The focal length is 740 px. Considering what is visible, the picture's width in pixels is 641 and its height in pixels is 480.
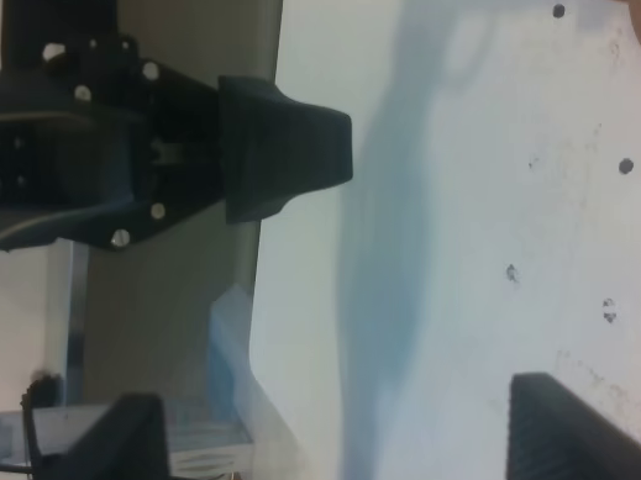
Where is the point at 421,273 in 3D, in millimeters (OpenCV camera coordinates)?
(68, 22, 501)

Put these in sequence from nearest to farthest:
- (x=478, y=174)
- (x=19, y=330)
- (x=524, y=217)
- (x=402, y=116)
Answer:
(x=524, y=217) → (x=478, y=174) → (x=402, y=116) → (x=19, y=330)

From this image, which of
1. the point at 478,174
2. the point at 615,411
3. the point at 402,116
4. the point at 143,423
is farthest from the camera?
the point at 402,116

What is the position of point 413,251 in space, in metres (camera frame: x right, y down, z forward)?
(0.063, 0.008, 0.510)

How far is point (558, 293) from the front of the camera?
383mm

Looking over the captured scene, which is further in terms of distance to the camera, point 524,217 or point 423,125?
point 423,125

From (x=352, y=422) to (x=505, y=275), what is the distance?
23.2cm

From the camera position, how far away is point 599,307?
36.0 centimetres

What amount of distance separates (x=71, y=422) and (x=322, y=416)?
1.093 feet

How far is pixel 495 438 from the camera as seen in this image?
432 millimetres

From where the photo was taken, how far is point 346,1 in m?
0.605

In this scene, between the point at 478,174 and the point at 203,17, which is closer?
the point at 478,174

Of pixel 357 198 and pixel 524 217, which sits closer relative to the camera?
pixel 524 217

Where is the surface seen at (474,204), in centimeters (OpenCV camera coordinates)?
(9.2, -2.1, 44.5)

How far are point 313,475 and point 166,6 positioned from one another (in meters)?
1.202

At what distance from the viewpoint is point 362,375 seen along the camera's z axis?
1.909 ft

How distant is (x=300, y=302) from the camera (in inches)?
27.47

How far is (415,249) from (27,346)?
94.7 centimetres

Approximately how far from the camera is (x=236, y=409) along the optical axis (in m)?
0.937

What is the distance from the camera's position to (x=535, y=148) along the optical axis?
39.7cm

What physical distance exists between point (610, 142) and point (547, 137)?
4.1cm

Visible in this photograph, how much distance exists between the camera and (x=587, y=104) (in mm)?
364

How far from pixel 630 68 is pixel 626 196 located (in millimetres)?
57
